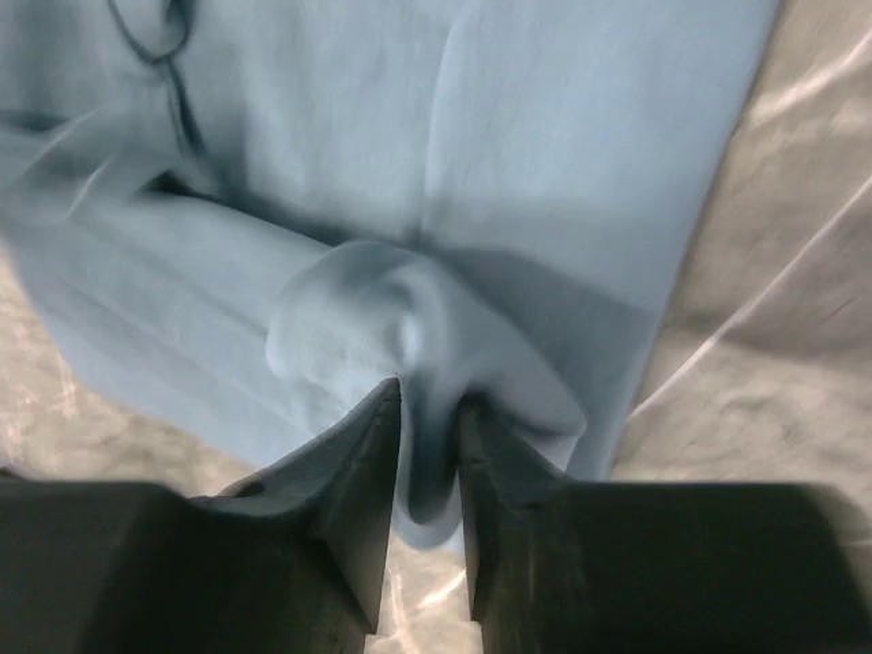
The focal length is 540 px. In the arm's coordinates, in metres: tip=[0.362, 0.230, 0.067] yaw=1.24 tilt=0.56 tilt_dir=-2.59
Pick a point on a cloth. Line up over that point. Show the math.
Cloth: pixel (519, 153)
Where the gripper would land: (497, 311)
Gap right in the image ≈ 0.006 m
Gap up in the image ≈ 0.055 m
Image right, in the arm's axes = (cos(yaw), sin(yaw)) = (cos(1.24), sin(1.24)) = (0.325, 0.946)
Image up, in the arm's axes = (-sin(yaw), cos(yaw)) = (-0.946, 0.325)
Move = gap right * image right + gap up * image up = 0.006 * (0.325, 0.946) + 0.055 * (-0.946, 0.325) = (-0.050, 0.024) m
Goal = tip + move = (0.362, 0.230) + (-0.050, 0.024) = (0.312, 0.254) m
Distance to move = sqrt((-0.050)^2 + 0.024^2) = 0.055 m
Lined up to begin with (within 0.02 m)? 0.055 >= 0.02, so no
